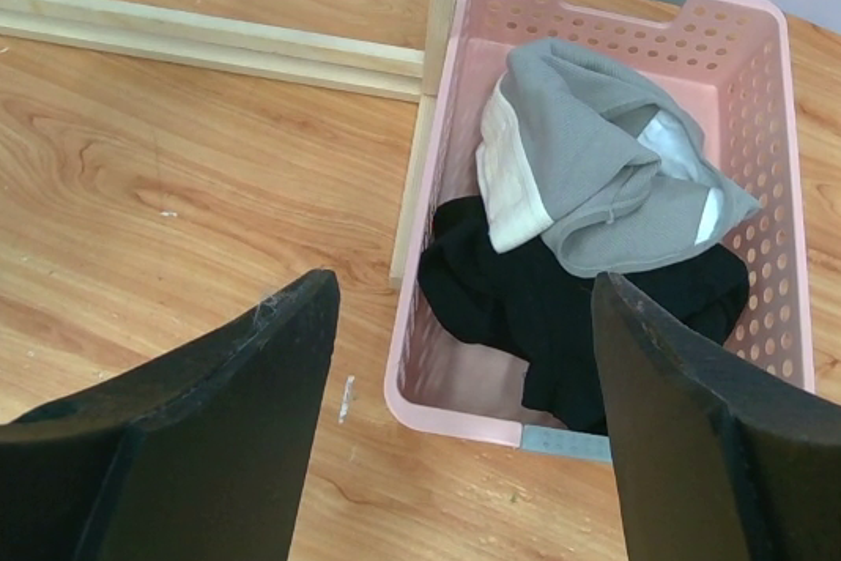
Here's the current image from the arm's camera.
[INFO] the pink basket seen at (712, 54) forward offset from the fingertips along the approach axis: 0.305 m
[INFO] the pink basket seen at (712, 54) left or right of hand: Right
